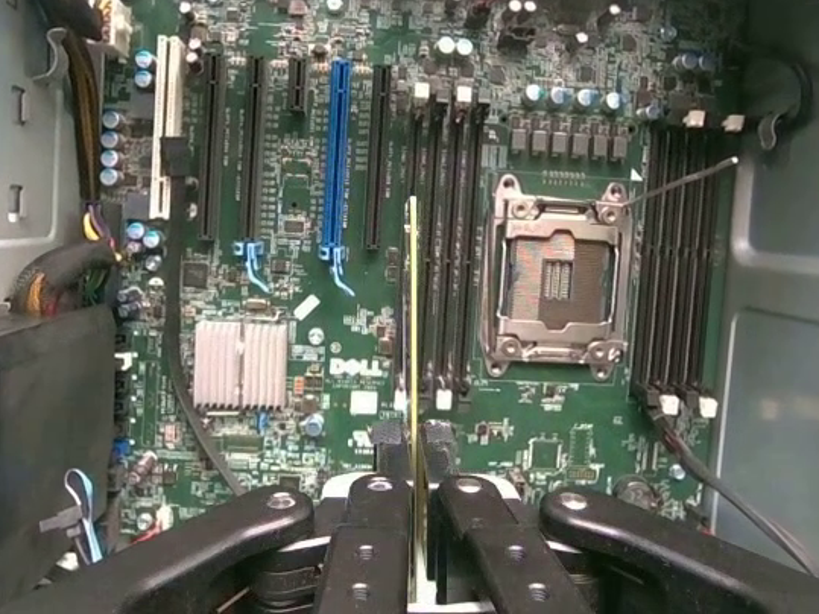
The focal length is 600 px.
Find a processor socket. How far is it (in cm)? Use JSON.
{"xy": [556, 253], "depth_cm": 30.5}
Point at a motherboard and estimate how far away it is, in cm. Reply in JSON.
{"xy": [360, 120], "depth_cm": 29.9}
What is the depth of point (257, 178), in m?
0.290
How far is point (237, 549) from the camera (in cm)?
8.9
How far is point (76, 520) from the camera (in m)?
0.203
